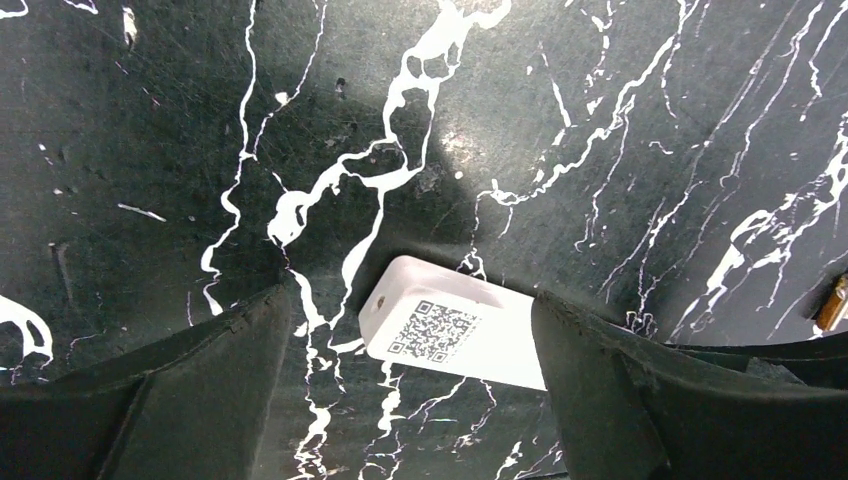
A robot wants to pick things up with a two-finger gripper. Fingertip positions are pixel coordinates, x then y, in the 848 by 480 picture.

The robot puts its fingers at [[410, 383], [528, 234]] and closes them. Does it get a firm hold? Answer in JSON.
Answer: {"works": true}

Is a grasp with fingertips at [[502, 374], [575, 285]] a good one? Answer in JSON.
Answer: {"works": false, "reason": "off_balance"}

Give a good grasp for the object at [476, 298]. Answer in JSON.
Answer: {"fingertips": [[340, 331], [540, 293]]}

